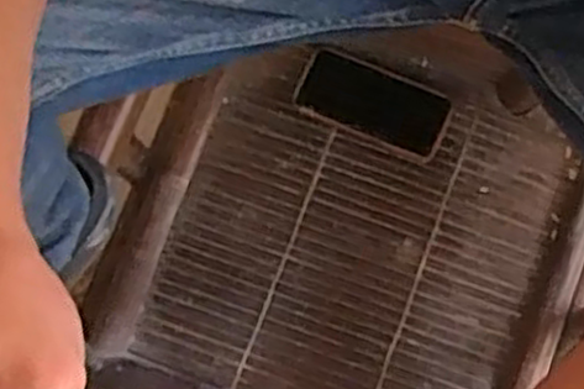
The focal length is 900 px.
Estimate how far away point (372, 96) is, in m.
0.988
